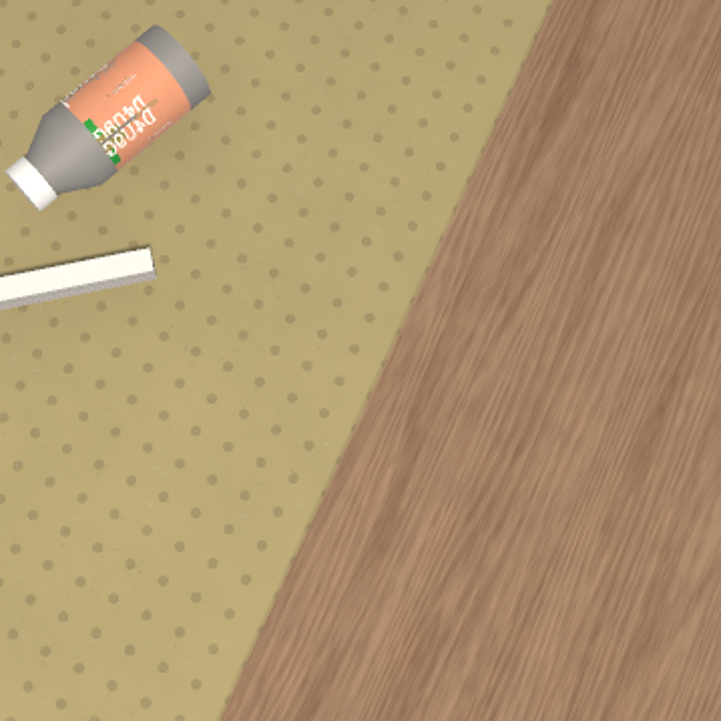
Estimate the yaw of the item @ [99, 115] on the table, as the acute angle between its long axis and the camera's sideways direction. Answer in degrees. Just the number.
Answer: 43
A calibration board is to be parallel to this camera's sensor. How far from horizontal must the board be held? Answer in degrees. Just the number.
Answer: 10
